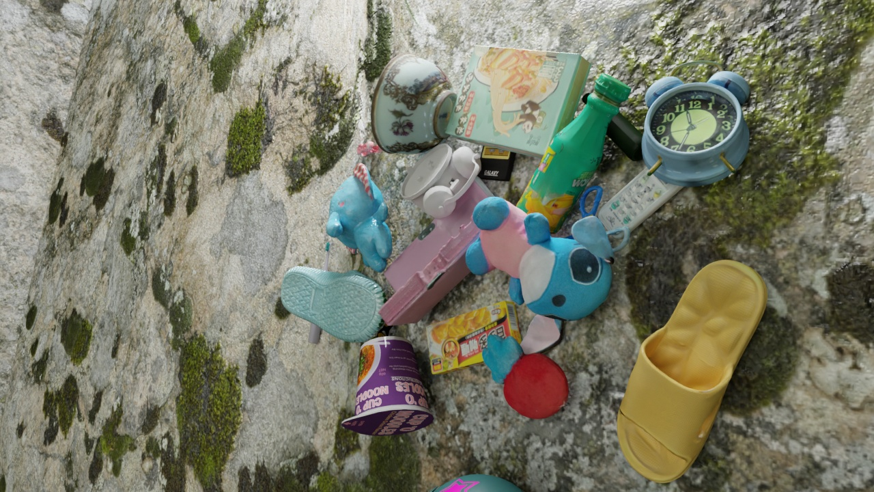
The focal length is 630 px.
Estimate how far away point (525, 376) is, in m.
0.789
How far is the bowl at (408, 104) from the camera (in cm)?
98.4
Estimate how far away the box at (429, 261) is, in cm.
93.6
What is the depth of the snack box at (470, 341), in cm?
91.2
